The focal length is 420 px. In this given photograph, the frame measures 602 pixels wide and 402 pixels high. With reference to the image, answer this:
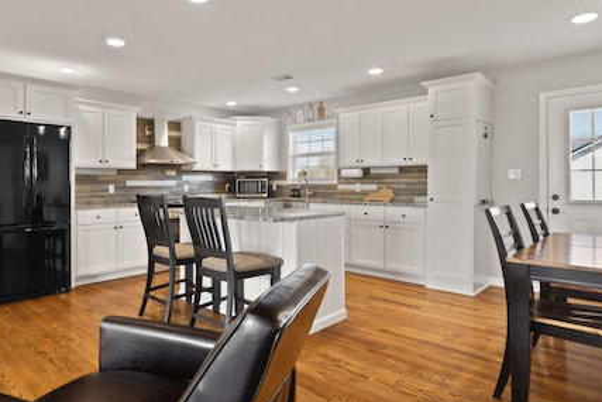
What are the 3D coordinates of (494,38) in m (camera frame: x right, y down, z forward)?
(1.62, -1.38, 3.74)

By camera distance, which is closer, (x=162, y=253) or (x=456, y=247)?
(x=162, y=253)

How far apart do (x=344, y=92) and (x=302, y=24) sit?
2.52 m

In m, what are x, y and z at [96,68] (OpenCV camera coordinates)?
(-2.17, -1.40, 4.25)

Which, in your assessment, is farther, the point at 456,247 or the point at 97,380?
the point at 456,247

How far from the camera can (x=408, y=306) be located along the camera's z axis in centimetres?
403

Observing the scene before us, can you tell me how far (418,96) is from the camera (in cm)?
520

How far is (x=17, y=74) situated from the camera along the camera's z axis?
14.1ft

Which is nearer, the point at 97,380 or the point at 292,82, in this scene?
the point at 97,380

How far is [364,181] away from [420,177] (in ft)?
2.54

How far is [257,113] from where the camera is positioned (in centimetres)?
710

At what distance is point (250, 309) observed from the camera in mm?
939

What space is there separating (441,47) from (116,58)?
121 inches

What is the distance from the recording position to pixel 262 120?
655cm

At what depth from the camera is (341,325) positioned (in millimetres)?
3452

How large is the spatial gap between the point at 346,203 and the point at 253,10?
3.03 meters

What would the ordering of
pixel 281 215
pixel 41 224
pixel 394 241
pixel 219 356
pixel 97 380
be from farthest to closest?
pixel 394 241 > pixel 41 224 > pixel 281 215 > pixel 97 380 > pixel 219 356

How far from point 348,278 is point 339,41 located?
273 cm

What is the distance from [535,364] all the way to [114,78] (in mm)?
4730

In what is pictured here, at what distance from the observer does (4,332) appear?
3037mm

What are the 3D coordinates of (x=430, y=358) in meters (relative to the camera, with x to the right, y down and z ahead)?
(0.82, 1.02, 2.87)

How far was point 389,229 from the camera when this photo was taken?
510 cm

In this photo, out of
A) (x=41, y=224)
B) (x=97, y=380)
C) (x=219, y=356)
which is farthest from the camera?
(x=41, y=224)
